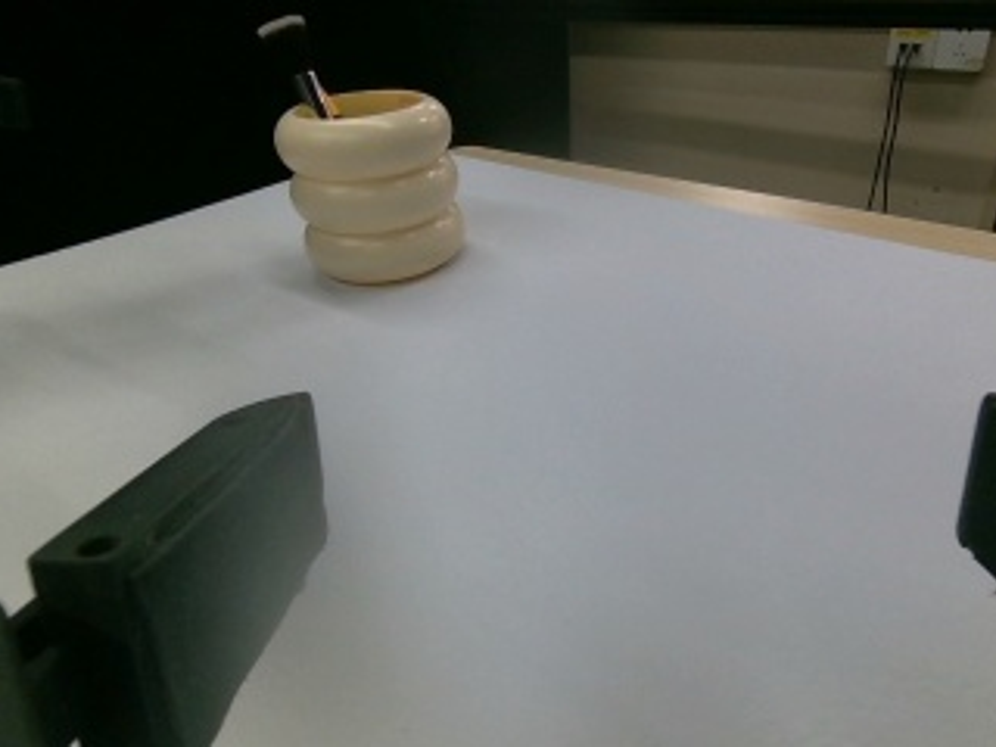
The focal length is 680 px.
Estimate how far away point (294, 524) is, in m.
0.082
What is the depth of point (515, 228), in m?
0.483
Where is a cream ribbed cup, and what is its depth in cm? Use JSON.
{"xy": [375, 188], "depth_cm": 38.3}
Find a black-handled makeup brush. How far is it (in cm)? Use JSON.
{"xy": [287, 32], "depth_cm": 37.7}
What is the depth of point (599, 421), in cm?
29.0
